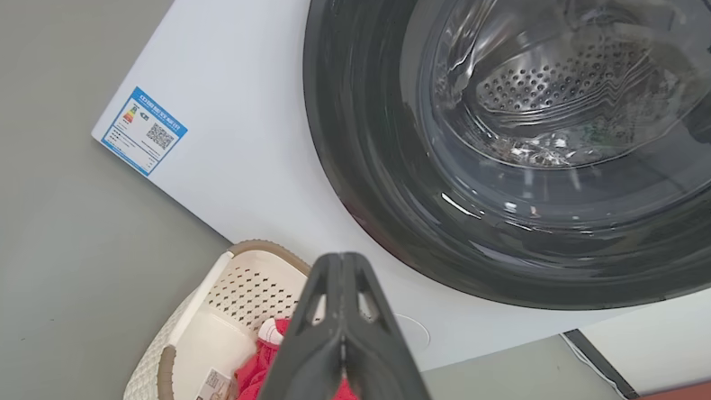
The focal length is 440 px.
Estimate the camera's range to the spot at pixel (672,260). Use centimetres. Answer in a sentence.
In camera coordinates, the spot at pixel (672,260) has a depth of 46.2 cm.
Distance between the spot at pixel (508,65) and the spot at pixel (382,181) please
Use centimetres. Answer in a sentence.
The 3D distance between the spot at pixel (508,65) and the spot at pixel (382,181) comes to 16.7 cm.
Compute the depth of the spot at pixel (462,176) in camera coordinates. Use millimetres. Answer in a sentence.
The distance from the camera to the spot at pixel (462,176) is 496 mm.
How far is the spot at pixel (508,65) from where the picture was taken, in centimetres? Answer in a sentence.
The range from the camera to the spot at pixel (508,65) is 44.4 cm.
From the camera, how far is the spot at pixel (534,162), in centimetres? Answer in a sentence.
From where the picture was taken, the spot at pixel (534,162) is about 49.7 cm away.
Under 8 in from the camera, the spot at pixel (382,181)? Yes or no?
No.
